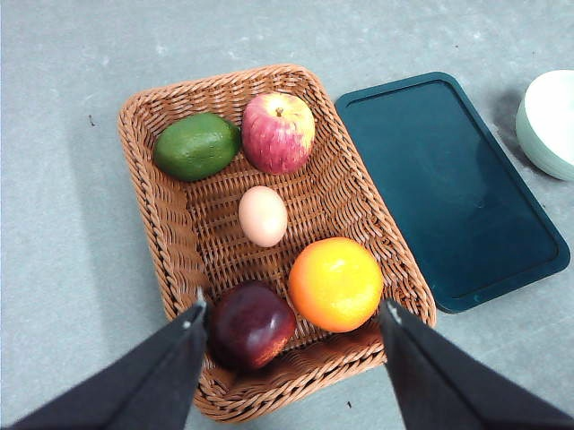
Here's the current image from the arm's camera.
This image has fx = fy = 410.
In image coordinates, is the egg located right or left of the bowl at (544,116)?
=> Left
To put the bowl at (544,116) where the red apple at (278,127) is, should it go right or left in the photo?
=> Left
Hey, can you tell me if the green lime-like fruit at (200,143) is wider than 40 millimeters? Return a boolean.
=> True
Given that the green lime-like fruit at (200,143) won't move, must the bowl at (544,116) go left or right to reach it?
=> Left
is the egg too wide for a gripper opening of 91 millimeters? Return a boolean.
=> False
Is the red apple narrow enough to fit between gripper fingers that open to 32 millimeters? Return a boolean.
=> False
